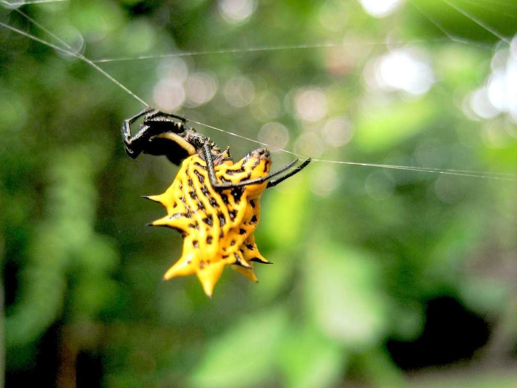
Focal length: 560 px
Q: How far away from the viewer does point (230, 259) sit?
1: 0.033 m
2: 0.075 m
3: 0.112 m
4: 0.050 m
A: 1
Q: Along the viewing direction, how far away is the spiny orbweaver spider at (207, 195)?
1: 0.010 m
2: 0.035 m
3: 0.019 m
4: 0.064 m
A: 2
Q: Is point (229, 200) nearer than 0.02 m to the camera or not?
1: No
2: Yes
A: 1
